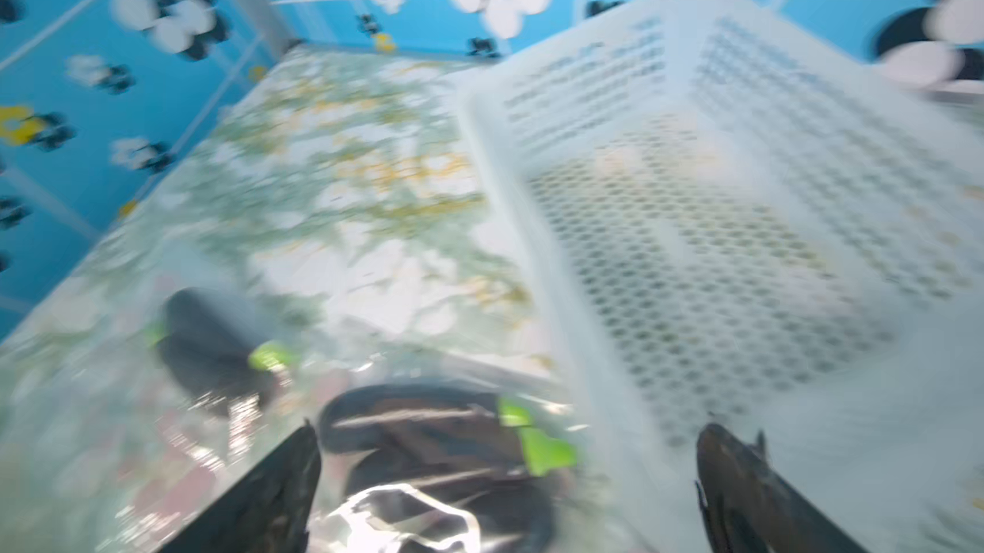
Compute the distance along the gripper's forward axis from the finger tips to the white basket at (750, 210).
About 10 in.
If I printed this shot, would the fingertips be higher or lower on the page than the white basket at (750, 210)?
Lower.
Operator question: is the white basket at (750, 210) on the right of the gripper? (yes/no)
Yes.
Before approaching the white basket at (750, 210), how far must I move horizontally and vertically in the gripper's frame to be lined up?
9 in right; 2 in down.
